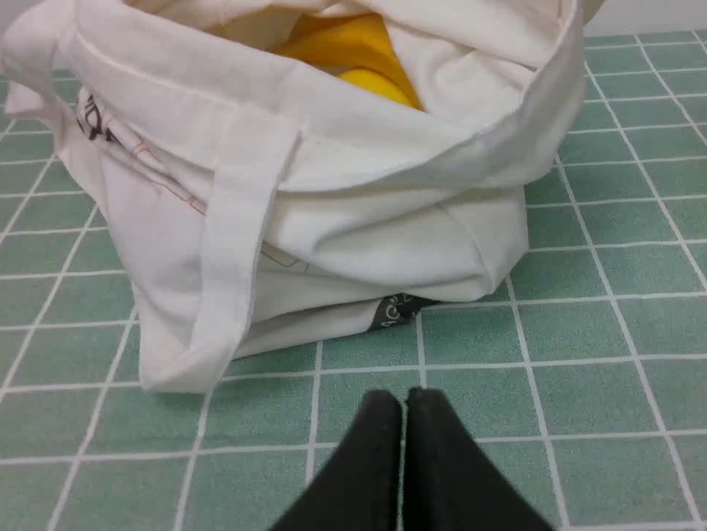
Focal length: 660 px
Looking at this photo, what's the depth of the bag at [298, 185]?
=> 9.6 inches
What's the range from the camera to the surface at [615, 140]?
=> 16.8 inches
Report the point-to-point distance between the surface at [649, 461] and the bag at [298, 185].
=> 6.9 inches
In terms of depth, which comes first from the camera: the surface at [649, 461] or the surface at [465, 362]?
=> the surface at [649, 461]
